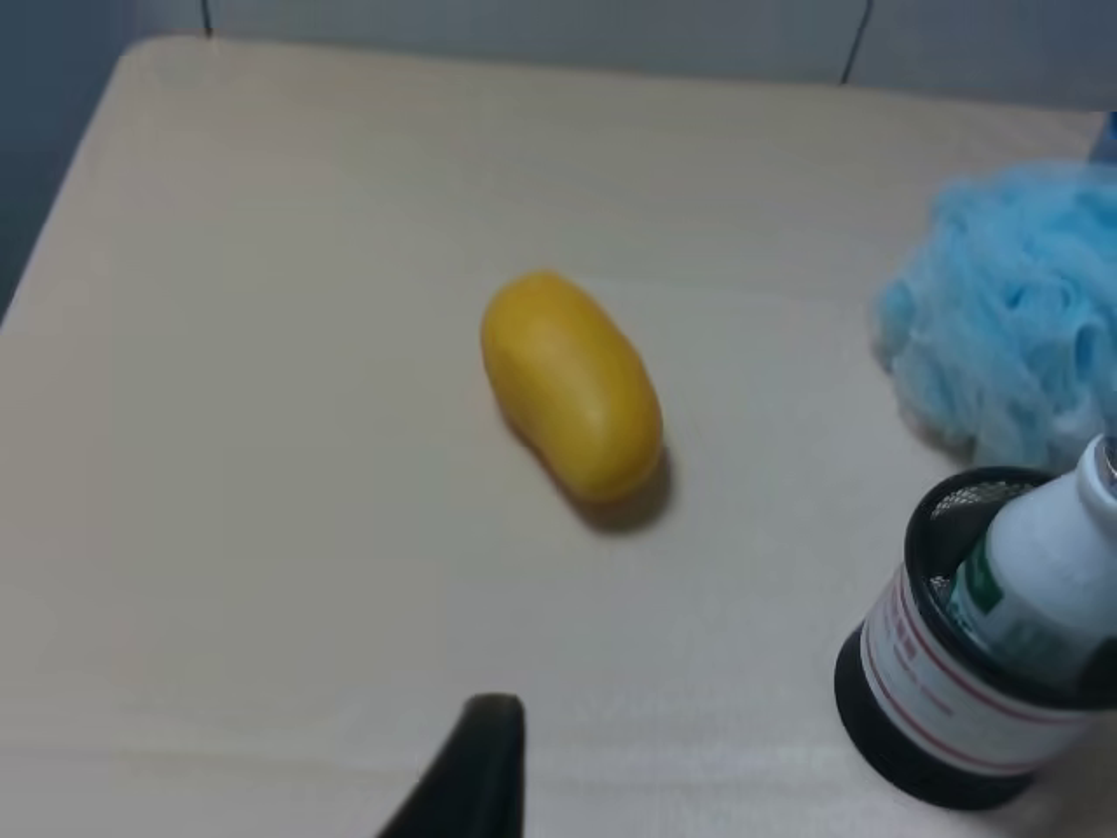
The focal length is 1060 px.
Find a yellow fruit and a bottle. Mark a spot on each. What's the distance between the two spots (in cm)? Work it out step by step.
Yellow fruit: at (573, 386), depth ≈ 42.5 cm
Bottle: at (1044, 576), depth ≈ 31.7 cm
Offset across the image ≈ 15.2 cm
Depth offset = 42.5 - 31.7 = 10.8 cm
Straight-line distance = sqrt(offset across the image^2 + depth offset^2) = sqrt(15.2^2 + 10.8^2) = 18.6 cm
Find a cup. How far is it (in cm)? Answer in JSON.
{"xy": [971, 674], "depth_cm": 32.5}
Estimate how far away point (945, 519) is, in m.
0.366
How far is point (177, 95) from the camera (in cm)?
59.1
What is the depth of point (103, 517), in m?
0.425
